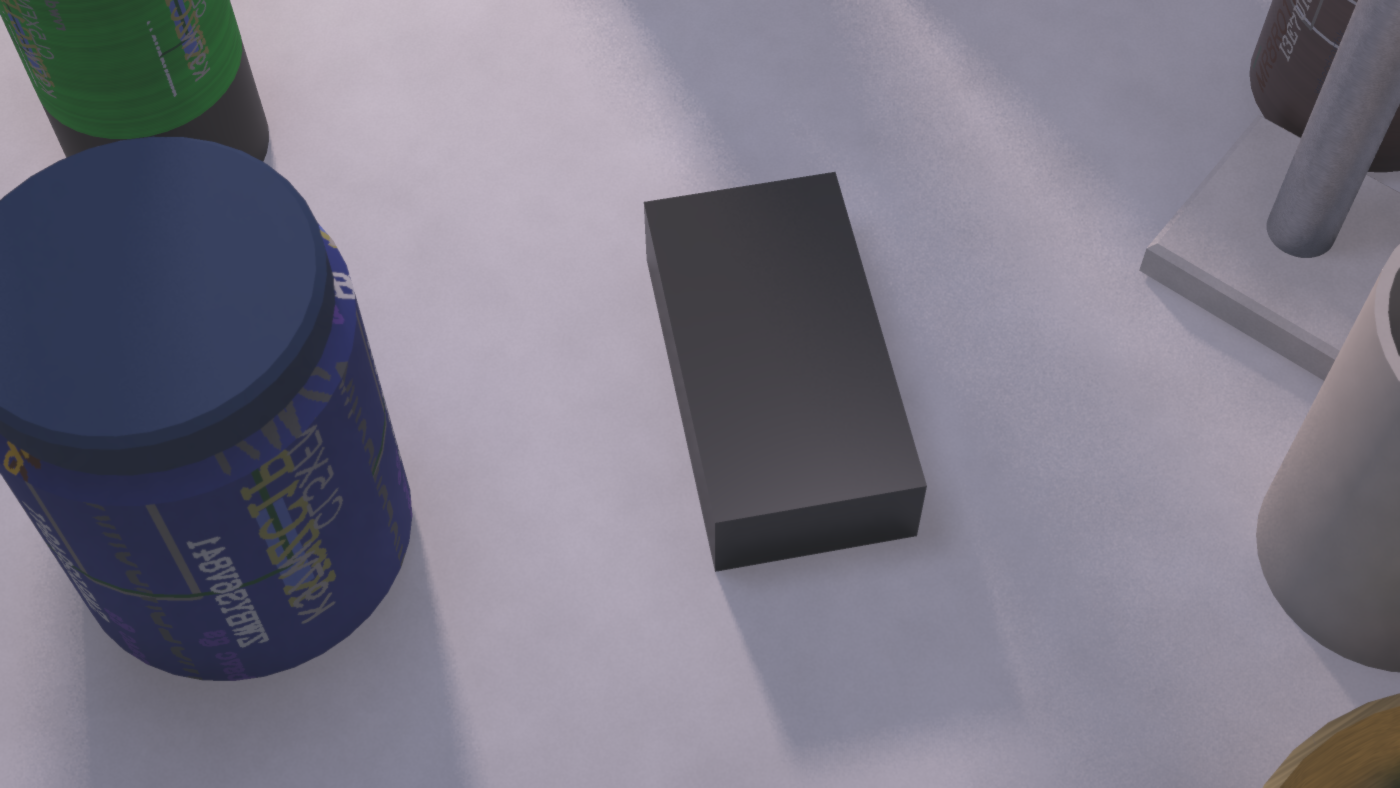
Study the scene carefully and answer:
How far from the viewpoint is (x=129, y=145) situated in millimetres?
433

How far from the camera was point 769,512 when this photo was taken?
48.7 centimetres

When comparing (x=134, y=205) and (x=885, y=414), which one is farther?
(x=885, y=414)

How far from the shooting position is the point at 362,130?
589 millimetres

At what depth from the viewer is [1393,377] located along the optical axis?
41.5cm

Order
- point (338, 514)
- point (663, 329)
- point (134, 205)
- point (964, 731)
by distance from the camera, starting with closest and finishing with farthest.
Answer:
point (134, 205)
point (338, 514)
point (964, 731)
point (663, 329)

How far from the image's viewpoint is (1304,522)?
0.48m

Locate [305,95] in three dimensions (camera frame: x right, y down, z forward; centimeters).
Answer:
(-12.3, -9.3, 59.7)

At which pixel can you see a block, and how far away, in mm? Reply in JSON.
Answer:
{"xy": [781, 372], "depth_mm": 509}

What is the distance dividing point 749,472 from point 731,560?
27 millimetres

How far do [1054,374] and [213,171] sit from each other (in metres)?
0.24

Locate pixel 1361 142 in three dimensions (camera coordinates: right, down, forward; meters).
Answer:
(0.173, -0.066, 0.500)

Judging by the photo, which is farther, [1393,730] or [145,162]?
[1393,730]

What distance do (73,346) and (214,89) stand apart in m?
0.16

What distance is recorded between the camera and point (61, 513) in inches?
16.43

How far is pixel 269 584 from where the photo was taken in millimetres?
451

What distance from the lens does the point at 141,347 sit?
40.4 centimetres
